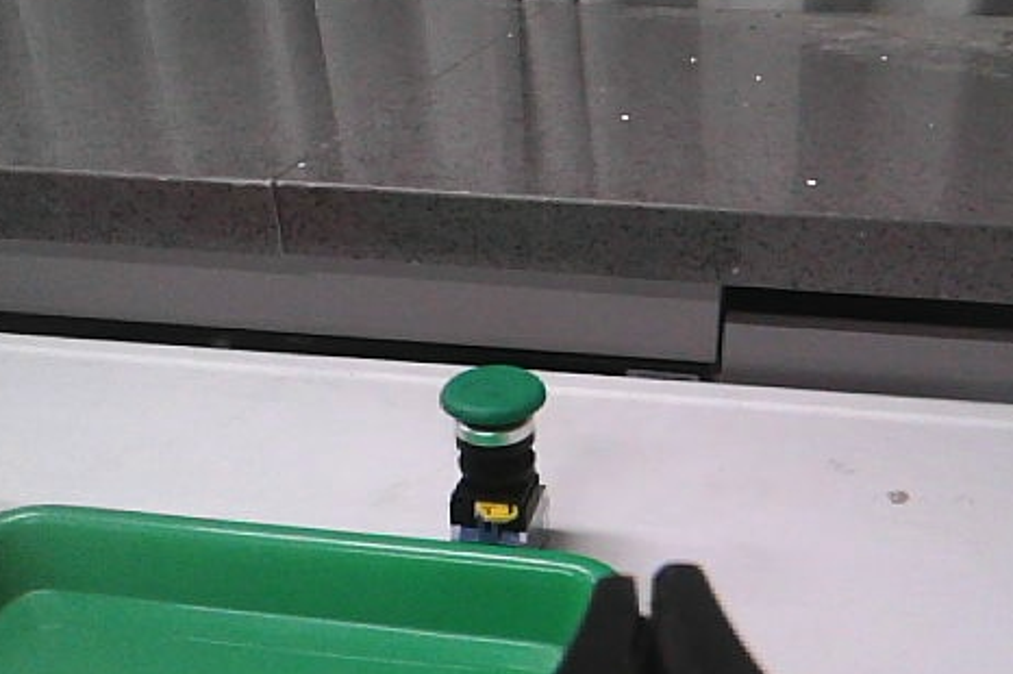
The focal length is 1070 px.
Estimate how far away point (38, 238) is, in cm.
56.4
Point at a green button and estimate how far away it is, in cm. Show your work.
Location: (488, 396)
Opposite edges: (442, 396), (544, 396)
Size in the image = 544 - 442 = 102 px
Physical size ≈ 3.7 cm
Distance = focal length · physical size / size in the image = 1070 · 3.7 / 102 = 38.8 cm
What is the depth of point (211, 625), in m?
0.386
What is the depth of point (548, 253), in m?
0.531
